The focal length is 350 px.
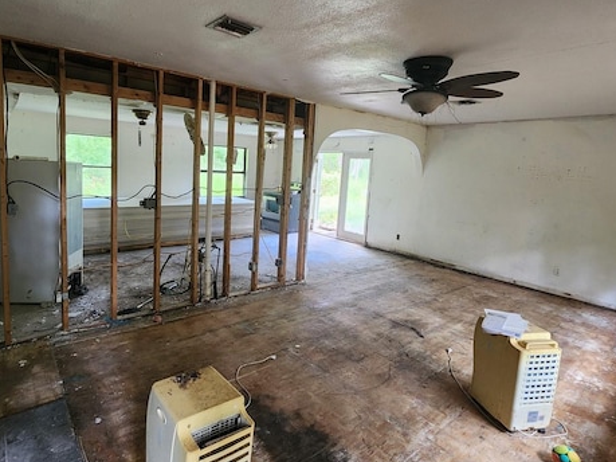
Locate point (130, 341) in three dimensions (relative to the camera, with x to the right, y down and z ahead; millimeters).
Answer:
(-1624, 993, 3131)

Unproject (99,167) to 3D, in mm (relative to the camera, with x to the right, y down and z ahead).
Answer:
(-3833, -1174, 5968)

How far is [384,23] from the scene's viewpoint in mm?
2107

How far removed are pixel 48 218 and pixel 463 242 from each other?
613 centimetres

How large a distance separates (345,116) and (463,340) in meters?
3.24

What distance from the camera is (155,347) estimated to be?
122 inches

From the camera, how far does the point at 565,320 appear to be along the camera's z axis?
15.4ft

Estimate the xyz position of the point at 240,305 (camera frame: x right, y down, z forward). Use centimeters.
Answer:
(-81, 85, 414)

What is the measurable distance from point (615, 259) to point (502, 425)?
12.3 ft

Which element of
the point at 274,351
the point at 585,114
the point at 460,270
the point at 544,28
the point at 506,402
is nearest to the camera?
the point at 544,28

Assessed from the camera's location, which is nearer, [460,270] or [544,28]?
[544,28]

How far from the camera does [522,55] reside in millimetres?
2648

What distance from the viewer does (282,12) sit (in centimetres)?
195

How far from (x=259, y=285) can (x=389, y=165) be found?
155 inches

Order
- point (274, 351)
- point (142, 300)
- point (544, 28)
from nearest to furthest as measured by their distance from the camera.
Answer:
point (544, 28) → point (274, 351) → point (142, 300)

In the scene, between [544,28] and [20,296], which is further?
[20,296]

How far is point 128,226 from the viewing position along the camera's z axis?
227 inches

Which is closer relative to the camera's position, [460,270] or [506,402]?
[506,402]

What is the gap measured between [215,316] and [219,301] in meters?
0.39

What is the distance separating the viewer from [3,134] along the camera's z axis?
8.34 ft

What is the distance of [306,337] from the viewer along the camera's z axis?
354 cm

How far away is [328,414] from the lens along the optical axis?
2.53m

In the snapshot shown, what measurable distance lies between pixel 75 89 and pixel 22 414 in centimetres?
253
